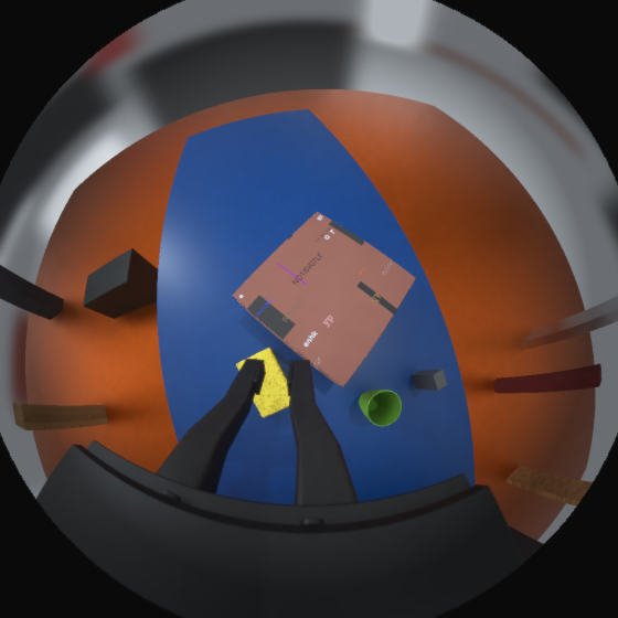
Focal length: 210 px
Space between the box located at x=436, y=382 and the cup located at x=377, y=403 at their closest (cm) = 6.5
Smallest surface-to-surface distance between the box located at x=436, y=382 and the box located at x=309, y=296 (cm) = 11.2
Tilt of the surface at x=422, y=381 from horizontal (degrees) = 90
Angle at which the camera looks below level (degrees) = 73
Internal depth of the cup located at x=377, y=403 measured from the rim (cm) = 7.5
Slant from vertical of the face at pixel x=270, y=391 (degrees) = 90
